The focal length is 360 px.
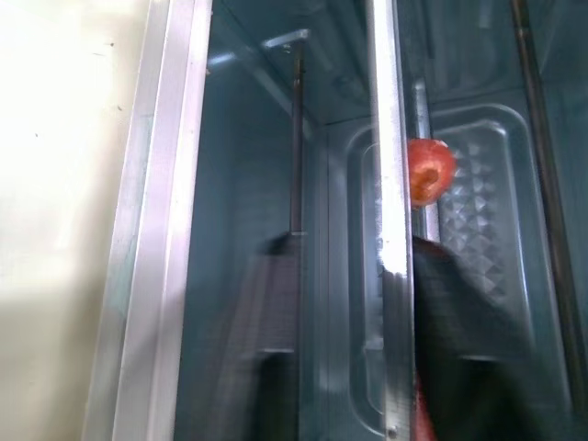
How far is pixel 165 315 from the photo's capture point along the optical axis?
9.0 centimetres

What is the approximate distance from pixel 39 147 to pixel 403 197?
0.116 meters

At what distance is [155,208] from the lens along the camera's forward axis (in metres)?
0.101

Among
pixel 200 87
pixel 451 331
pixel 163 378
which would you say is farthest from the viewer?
pixel 200 87

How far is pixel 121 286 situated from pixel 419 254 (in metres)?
0.072

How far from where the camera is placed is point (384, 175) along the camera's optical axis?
78 millimetres

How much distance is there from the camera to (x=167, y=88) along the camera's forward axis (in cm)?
11.0

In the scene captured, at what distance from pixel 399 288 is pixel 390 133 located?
34 mm

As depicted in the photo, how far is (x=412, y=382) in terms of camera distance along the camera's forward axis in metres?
0.068

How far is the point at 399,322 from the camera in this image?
0.226 feet

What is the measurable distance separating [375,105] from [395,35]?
1.8 centimetres

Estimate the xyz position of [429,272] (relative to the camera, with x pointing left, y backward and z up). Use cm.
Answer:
(-2.7, -7.1, -1.0)

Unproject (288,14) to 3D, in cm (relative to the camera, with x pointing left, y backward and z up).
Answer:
(0.0, -19.6, 11.2)

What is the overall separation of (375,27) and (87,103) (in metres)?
0.102

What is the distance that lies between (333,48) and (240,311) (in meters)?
0.201

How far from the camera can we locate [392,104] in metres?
0.081

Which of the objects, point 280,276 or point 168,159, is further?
point 168,159

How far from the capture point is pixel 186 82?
11.6cm

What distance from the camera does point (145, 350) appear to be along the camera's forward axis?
86 millimetres

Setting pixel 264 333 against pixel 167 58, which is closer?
pixel 264 333

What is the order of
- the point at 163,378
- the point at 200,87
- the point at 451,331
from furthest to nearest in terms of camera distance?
the point at 200,87
the point at 163,378
the point at 451,331

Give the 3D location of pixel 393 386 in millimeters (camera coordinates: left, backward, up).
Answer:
(-20, -69, -32)
